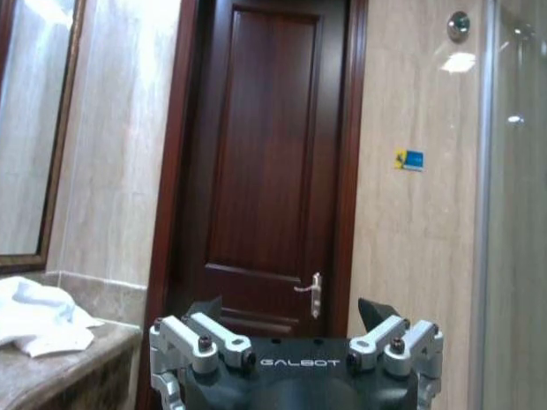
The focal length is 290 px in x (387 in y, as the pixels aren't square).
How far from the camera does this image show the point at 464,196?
3.723 feet

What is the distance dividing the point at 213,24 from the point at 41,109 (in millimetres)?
753

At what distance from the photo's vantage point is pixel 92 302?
1.084 m

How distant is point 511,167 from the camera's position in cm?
103.8

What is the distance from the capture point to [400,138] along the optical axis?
1.165 metres

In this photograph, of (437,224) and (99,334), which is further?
(437,224)

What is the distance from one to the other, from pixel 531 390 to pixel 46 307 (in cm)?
160.3

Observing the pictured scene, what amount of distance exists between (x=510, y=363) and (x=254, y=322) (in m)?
0.946

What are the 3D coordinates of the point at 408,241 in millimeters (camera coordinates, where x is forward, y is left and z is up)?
(1121, -529, -106)

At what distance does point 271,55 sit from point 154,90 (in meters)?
0.516

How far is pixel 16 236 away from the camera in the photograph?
110.1 cm

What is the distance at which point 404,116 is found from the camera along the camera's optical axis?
1172mm

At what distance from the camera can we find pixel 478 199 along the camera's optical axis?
112.4cm

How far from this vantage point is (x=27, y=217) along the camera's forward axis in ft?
3.670

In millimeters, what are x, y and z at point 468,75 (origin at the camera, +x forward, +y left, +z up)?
(1177, -806, 401)

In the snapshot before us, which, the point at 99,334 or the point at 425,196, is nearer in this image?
the point at 99,334

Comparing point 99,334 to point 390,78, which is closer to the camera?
point 99,334

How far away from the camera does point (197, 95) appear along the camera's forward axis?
4.196 feet

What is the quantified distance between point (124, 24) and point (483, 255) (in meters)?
1.606

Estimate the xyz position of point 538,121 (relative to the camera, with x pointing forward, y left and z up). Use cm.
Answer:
(94.7, -88.1, 20.8)

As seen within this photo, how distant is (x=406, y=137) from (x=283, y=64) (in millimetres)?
577
